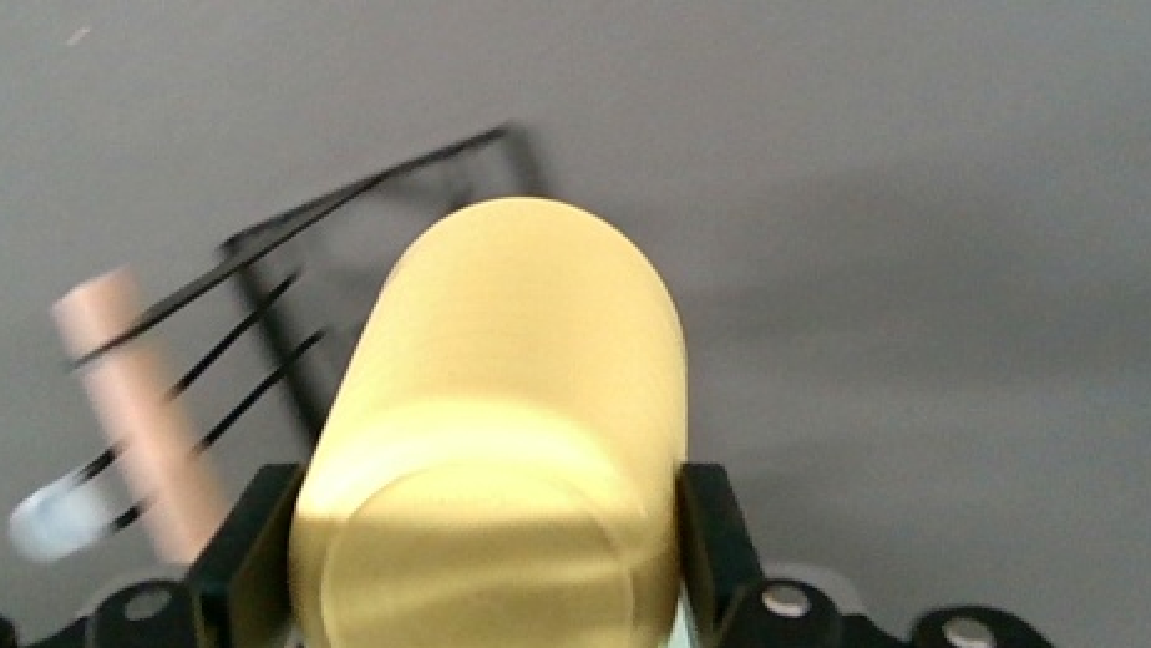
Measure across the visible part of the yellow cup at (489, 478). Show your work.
Actual size ≈ 5.2 cm
Edge pixels: (309, 469), (674, 488)
Size in pixels = √((674 − 309)² + (488 − 469)²) = 365 px
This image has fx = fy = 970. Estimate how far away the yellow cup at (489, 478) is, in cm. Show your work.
Depth = focal length × actual size / size in pixels = 970 × 5.2 / 365 = 13.8 cm
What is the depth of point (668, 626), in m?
0.13
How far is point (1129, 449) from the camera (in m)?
0.35
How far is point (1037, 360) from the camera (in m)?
0.35
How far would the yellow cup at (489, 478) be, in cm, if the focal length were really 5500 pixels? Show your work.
Depth = focal length × actual size / size in pixels = 5500 × 5.2 / 365 = 78.4 cm
